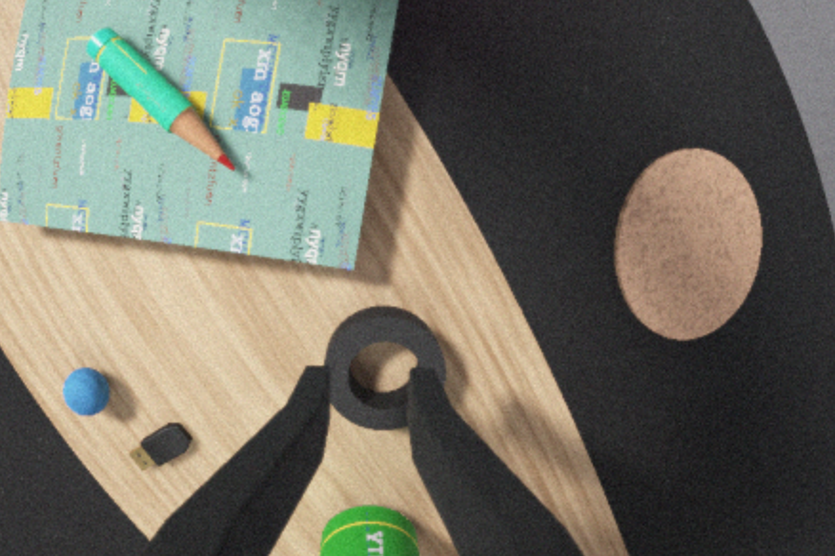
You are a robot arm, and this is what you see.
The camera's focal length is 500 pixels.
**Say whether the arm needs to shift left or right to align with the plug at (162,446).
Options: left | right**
left

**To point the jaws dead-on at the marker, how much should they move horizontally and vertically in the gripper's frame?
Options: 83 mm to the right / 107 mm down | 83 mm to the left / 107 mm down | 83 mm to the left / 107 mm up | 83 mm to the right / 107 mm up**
83 mm to the left / 107 mm up

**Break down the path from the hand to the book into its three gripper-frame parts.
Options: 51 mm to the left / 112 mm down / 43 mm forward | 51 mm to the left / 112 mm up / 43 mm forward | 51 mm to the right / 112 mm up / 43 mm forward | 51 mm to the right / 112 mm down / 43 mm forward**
51 mm to the left / 112 mm up / 43 mm forward

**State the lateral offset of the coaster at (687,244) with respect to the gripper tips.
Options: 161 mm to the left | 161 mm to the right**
161 mm to the right

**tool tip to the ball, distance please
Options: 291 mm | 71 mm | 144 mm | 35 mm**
144 mm

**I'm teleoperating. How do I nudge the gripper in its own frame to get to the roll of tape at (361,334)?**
4 mm to the left / 6 mm up / 45 mm forward.

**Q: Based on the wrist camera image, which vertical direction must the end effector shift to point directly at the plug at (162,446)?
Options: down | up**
down

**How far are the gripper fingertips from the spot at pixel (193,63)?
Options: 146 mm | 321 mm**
146 mm

